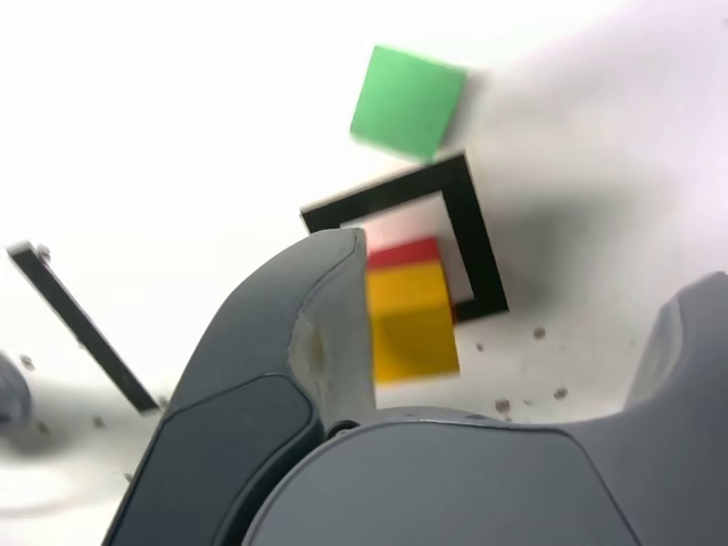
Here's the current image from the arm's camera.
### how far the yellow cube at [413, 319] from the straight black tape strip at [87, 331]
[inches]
9.6 inches

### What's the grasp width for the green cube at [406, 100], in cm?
4.1 centimetres

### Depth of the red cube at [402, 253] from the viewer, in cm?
24.8 centimetres

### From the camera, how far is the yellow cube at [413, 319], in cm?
19.9 centimetres

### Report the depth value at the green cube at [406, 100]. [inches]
7.4 inches

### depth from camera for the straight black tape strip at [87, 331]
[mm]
309 millimetres

